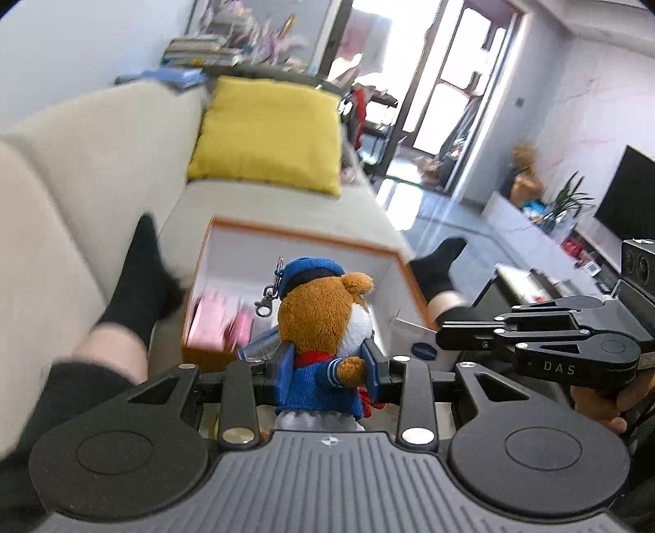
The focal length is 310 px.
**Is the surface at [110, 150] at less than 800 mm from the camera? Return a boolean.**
true

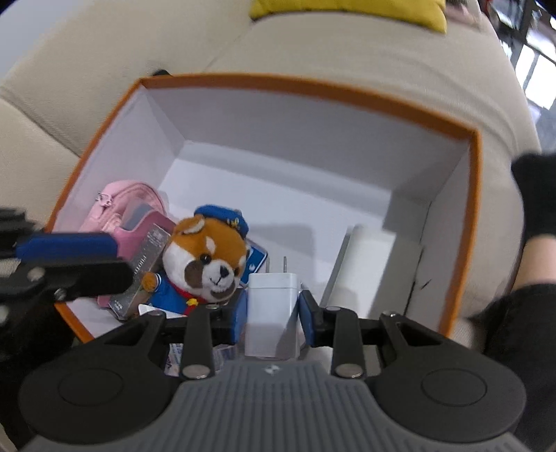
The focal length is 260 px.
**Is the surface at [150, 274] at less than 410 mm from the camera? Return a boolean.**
true

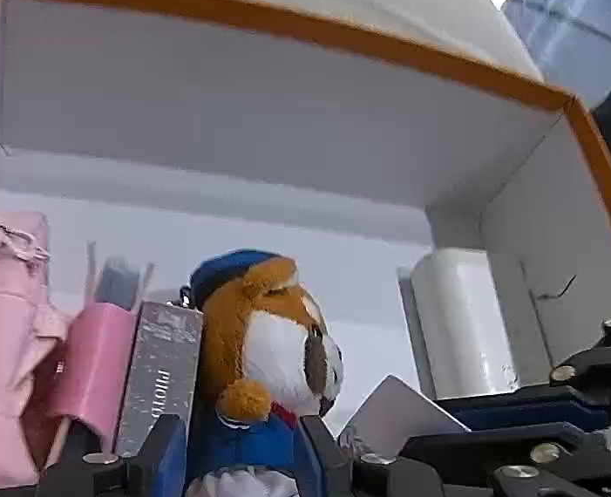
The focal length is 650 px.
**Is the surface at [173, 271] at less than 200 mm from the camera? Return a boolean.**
false

